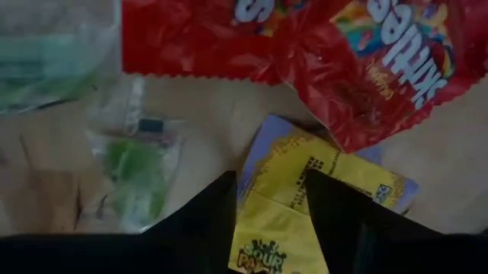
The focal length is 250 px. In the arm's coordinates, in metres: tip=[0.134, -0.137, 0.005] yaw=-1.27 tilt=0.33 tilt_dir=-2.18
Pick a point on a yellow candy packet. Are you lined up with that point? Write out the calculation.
Yellow candy packet: pixel (275, 243)
Where the gripper would land: (268, 182)
Offset right in the image ≈ 0.001 m
Offset up in the image ≈ -0.028 m
Image right, in the arm's axes = (cos(yaw), sin(yaw)) = (cos(-1.27), sin(-1.27)) = (0.296, -0.955)
Image up, in the arm's axes = (-sin(yaw), cos(yaw)) = (0.955, 0.296)
Move = offset right × image right + offset up × image up = 0.001 × (0.296, -0.955) + (-0.028) × (0.955, 0.296) = (-0.026, -0.009) m
Target = tip + move = (0.134, -0.137) + (-0.026, -0.009) = (0.108, -0.146) m
Length of the move = √((-0.026)² + (-0.009)²) = 0.028 m
Lined up (within 0.02 m)? 0.028 ≥ 0.02, so no
